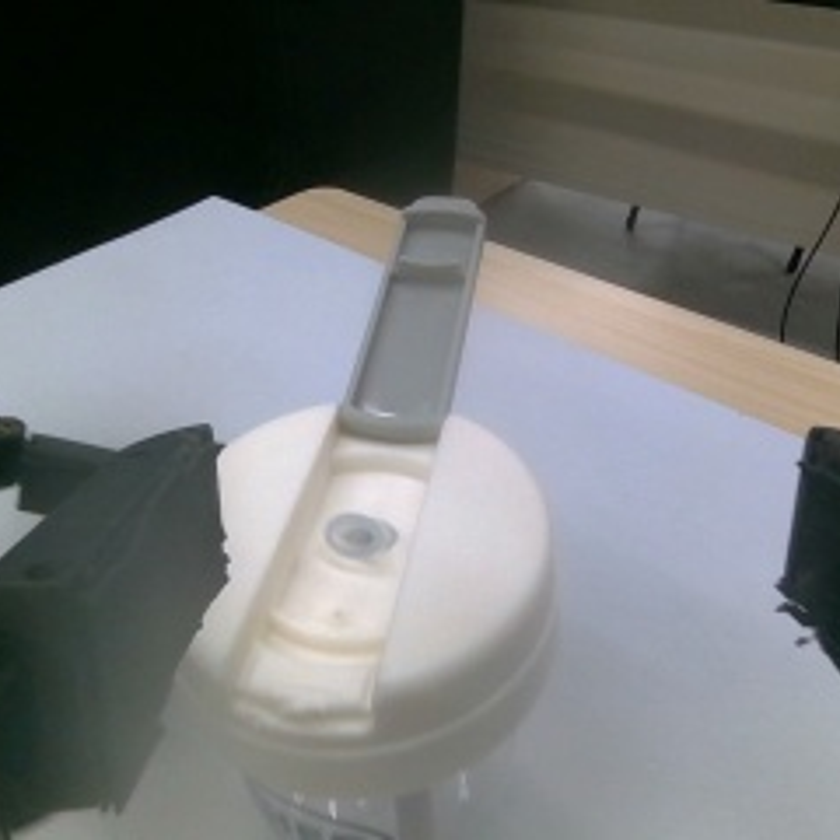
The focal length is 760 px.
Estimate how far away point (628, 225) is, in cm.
195.8
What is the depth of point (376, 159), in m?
1.193
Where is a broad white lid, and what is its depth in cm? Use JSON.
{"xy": [362, 673], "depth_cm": 12.9}
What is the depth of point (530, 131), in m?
1.536
